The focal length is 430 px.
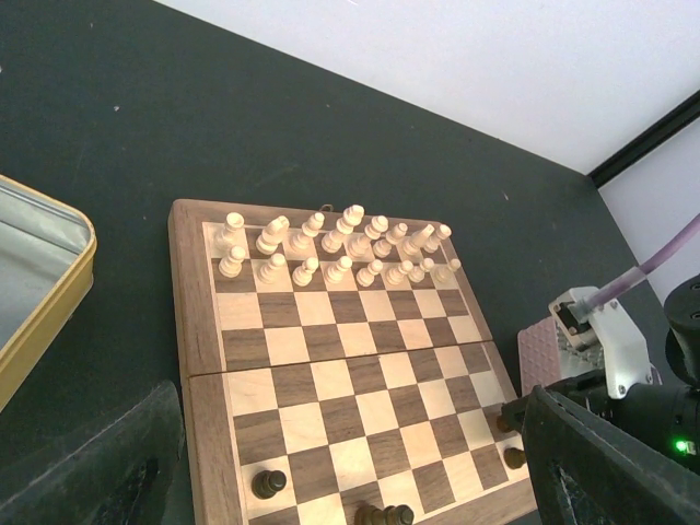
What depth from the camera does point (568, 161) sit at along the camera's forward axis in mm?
852

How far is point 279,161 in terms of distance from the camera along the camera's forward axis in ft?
1.462

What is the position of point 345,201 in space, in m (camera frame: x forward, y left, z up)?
(0.462, 0.007, 0.069)

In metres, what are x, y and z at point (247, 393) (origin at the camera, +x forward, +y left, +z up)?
(0.281, 0.068, -0.084)

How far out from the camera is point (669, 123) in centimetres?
77.4

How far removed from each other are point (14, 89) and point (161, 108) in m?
0.111

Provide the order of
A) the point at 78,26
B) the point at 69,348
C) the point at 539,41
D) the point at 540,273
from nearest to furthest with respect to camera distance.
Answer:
1. the point at 69,348
2. the point at 78,26
3. the point at 540,273
4. the point at 539,41

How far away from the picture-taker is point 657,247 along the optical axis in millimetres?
776

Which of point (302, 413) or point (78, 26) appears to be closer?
point (302, 413)

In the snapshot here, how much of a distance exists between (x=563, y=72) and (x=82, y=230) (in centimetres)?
70.8

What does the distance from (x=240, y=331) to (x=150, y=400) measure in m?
0.222

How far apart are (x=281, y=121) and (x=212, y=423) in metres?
0.340

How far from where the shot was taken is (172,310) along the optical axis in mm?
311

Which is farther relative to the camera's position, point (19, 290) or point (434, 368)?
point (434, 368)

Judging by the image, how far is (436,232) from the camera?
0.430 m

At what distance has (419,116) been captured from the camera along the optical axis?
64.3cm

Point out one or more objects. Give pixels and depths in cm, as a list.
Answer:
- yellow-rimmed tin (55, 317): 24.8 cm

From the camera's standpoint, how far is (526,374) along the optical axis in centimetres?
44.7
